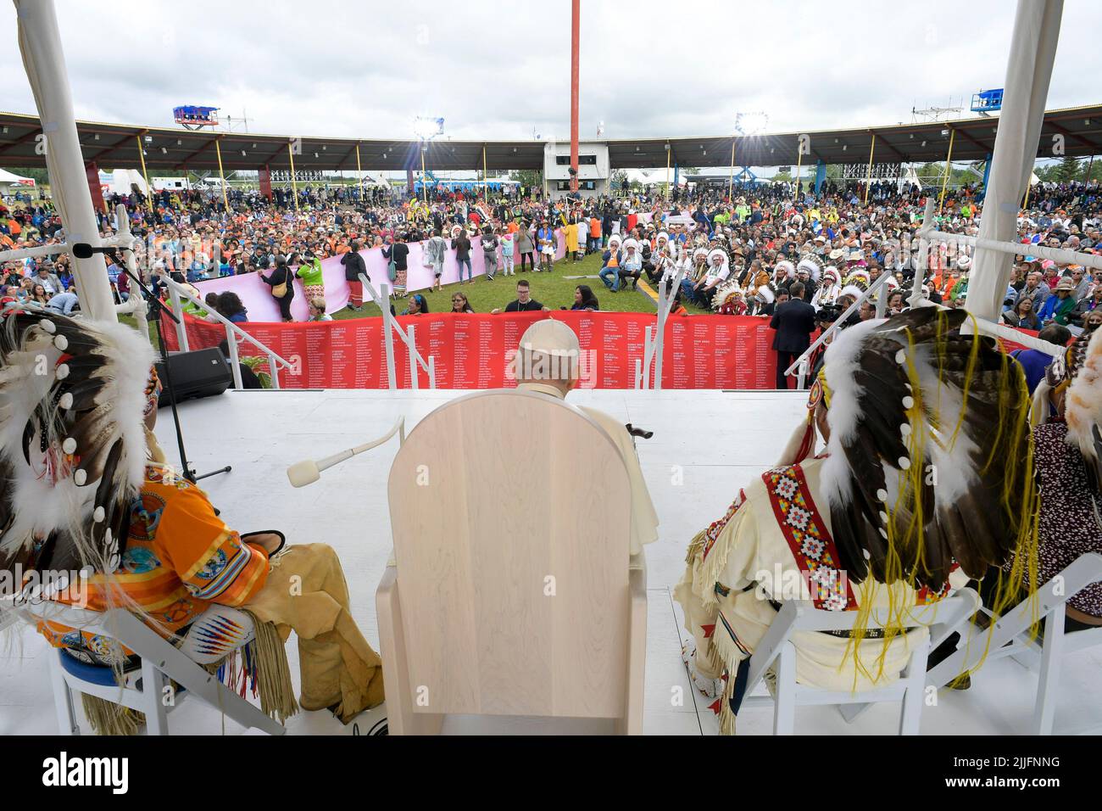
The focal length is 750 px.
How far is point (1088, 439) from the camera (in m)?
2.353
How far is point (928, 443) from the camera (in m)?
1.929
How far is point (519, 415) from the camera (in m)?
1.700
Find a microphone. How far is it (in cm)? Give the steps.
Position in the image: (320, 465)
Opposite edges: (289, 480), (404, 427)
Span in pixels = √((404 − 289)² + (480 − 427)²) = 127 px
Real span ≈ 35.3 cm
Depth = focal length × real span / span in pixels = 750 × 35.3 / 127 = 208.5 cm
